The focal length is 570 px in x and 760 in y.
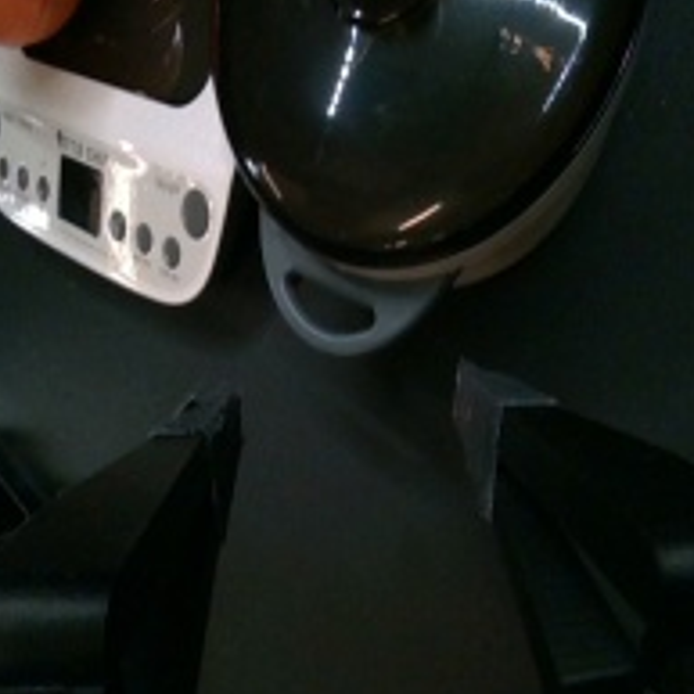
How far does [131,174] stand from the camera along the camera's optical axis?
223 mm

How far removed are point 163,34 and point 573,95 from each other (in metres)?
0.164

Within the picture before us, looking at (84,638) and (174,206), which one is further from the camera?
(174,206)

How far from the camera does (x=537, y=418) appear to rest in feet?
0.368

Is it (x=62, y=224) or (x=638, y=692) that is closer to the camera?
(x=638, y=692)

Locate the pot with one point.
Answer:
(436, 37)

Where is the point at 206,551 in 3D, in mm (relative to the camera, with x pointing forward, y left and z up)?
(118, 30, -32)

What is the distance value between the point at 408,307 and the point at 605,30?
0.068m

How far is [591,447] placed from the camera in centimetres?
9.9

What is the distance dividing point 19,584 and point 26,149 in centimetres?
23.1

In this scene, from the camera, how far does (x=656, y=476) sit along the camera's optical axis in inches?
3.49

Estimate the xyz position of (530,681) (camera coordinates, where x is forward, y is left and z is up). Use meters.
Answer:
(0.172, -0.055, -0.075)

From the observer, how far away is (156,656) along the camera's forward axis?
104 mm

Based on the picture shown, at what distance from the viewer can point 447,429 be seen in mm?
188

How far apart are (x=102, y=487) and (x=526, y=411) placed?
80 mm

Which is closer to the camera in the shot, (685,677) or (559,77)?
(685,677)

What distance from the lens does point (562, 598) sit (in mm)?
112

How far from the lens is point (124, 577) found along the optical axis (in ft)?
0.242
